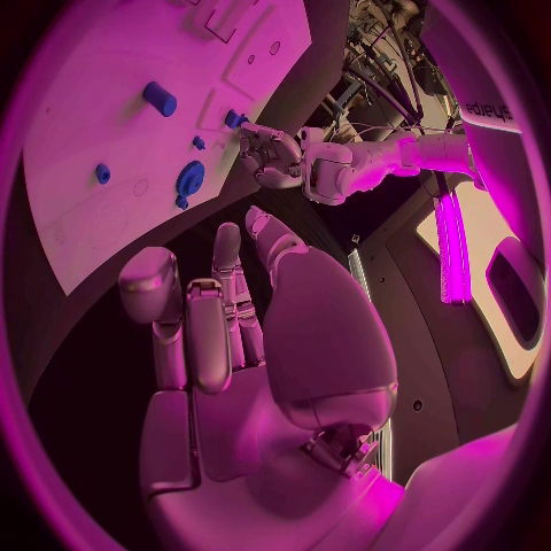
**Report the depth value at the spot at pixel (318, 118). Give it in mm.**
1299 mm

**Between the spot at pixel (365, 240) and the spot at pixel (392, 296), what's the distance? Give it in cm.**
131.6 cm

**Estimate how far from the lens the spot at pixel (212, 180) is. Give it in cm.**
32.6 cm

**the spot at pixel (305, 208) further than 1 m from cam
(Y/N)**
Y

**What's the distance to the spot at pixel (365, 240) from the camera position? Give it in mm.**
2566 mm

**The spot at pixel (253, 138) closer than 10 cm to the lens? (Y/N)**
N

